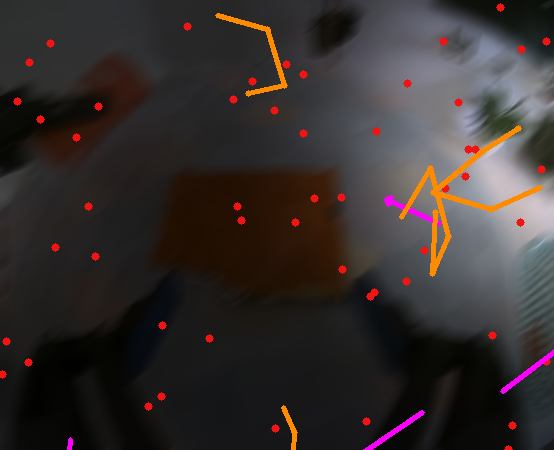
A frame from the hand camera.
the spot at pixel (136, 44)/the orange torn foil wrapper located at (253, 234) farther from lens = the spot at pixel (136, 44)
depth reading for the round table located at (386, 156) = 17.3 cm
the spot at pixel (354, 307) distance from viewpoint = 11.4 cm
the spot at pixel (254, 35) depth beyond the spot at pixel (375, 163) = 114.0 cm
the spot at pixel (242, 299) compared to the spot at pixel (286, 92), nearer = the spot at pixel (242, 299)
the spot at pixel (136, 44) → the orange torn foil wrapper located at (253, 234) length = 212.8 cm
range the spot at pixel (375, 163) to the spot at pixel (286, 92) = 13.0 cm
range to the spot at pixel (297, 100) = 22.0 cm
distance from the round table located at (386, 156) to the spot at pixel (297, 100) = 10.8 cm
